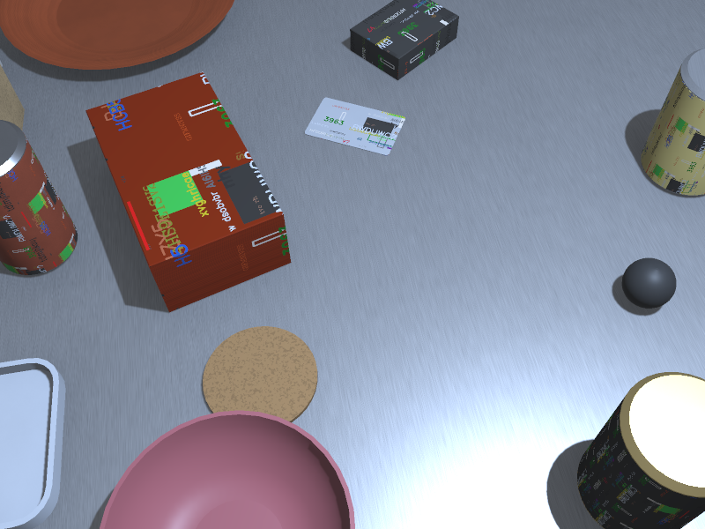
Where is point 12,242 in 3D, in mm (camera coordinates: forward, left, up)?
(559, 265, 17)

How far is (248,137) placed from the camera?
68.7cm

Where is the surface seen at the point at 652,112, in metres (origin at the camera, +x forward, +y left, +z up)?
(0.697, -0.292, 0.148)

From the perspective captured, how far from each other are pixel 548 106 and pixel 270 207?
0.318 meters

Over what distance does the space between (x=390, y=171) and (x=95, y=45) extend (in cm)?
35.8

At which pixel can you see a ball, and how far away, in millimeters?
(649, 283), 544 millimeters

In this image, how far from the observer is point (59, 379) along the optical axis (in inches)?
20.99

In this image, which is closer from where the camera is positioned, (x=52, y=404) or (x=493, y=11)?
(x=52, y=404)

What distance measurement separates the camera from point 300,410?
1.722 ft

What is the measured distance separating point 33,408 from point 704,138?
1.848ft

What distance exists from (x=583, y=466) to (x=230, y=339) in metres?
0.273

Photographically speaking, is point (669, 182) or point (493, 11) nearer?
point (669, 182)

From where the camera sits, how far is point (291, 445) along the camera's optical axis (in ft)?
1.583

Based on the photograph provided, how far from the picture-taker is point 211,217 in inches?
21.57

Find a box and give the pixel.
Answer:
(404, 35)

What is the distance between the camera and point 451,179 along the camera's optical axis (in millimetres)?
653

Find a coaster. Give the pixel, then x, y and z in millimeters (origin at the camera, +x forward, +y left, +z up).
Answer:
[261, 374], at (542, 69, -83)

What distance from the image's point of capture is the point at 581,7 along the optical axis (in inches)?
31.14

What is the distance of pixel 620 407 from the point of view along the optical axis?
415 millimetres
